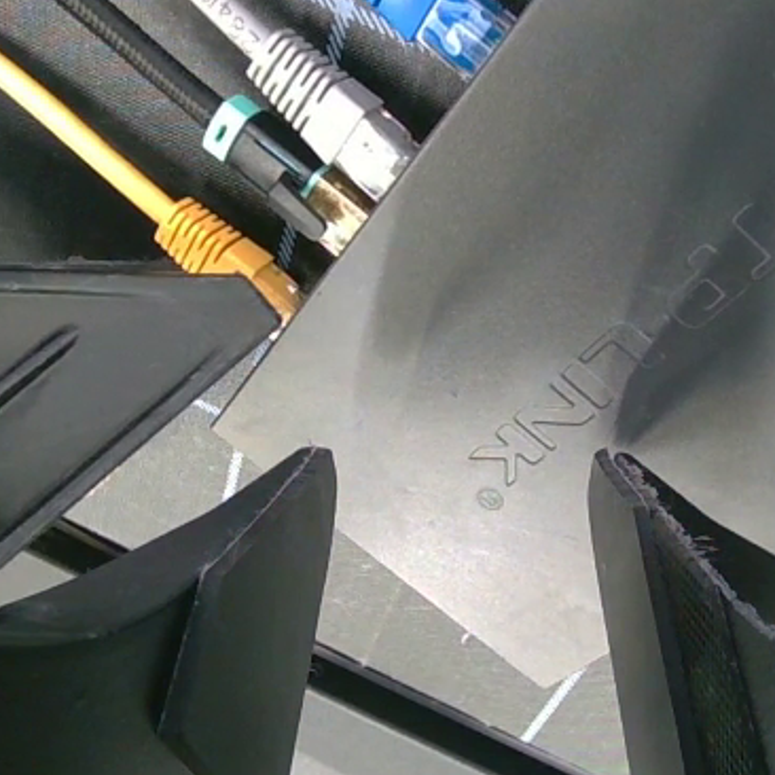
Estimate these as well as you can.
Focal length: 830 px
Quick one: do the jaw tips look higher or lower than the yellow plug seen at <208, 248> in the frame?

lower

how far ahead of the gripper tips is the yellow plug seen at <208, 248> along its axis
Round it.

approximately 2 inches

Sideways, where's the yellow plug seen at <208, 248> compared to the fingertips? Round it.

2 inches left

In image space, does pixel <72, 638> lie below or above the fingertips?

below

